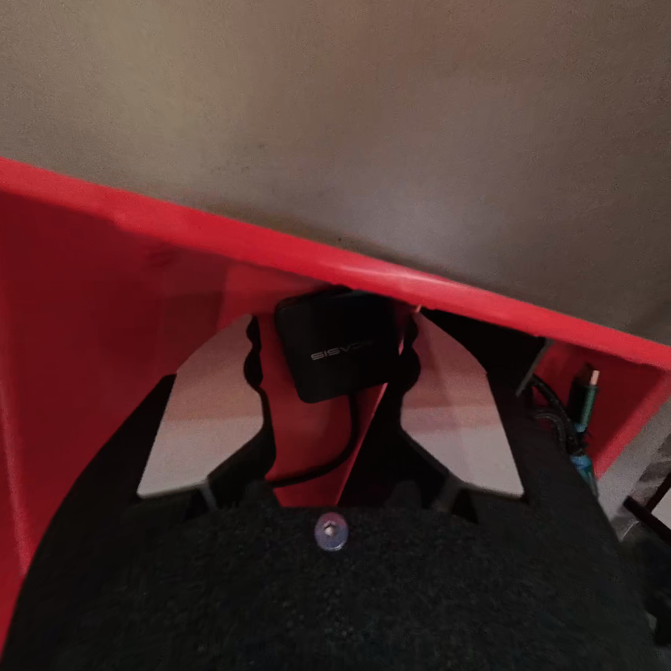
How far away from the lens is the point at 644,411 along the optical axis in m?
0.165

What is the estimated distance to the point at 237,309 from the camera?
14.5 cm

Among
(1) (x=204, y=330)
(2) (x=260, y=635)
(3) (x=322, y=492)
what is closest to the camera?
(2) (x=260, y=635)

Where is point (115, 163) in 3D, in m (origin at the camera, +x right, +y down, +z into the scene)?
(-0.088, -0.069, 0.113)

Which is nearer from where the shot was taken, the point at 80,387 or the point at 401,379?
the point at 80,387

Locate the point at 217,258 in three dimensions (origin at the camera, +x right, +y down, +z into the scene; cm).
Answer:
(-5.6, -3.6, 13.4)

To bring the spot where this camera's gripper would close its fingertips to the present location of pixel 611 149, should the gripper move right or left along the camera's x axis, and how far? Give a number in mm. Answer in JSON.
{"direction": "right", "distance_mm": 149}

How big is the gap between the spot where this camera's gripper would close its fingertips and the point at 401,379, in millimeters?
56

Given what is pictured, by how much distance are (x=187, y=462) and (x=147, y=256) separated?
95 mm

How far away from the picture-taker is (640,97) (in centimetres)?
14.3

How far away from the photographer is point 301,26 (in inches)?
4.24

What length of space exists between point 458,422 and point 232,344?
77 mm

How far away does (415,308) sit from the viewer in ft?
0.479

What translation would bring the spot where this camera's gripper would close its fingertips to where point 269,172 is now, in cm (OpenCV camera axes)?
(-2.8, -6.2, -1.8)

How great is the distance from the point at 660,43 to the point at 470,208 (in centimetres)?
11.2

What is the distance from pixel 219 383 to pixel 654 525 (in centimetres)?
168.2

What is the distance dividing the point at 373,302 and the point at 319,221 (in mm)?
48

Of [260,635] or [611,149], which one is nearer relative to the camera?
[260,635]

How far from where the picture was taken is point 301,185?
0.129m

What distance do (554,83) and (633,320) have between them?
0.573 feet

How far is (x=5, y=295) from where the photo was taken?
0.063m

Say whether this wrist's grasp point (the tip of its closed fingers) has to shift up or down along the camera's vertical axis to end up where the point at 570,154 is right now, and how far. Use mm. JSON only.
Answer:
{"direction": "up", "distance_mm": 85}

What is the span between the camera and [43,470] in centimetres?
8.5

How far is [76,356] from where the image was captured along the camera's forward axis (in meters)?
0.089

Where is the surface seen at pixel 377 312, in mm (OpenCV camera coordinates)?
(22, -12, 145)

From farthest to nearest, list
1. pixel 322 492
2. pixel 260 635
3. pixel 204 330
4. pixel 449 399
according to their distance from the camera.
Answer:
pixel 322 492 → pixel 204 330 → pixel 449 399 → pixel 260 635

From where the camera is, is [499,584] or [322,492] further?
[322,492]
